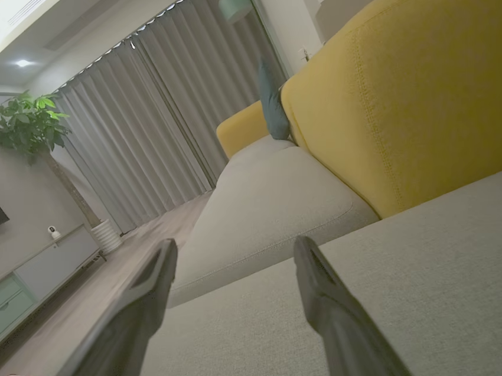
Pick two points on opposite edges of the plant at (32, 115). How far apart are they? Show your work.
Actual span: about 70.2 cm
Edges: (18, 154), (41, 95)
Span in the image = sqrt((41 - 18)^2 + (154 - 95)^2) = 63 px
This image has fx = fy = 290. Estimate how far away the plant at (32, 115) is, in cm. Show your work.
Distance from the camera = focal length * actual span / span in the image = 290 * 70.2 / 63 = 323.1 cm
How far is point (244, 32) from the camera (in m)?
3.26
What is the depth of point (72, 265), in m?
2.75
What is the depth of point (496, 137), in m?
0.48
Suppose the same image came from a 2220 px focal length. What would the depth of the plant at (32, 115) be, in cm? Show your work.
Distance from the camera = focal length * actual span / span in the image = 2220 * 70.2 / 63 = 2473.7 cm
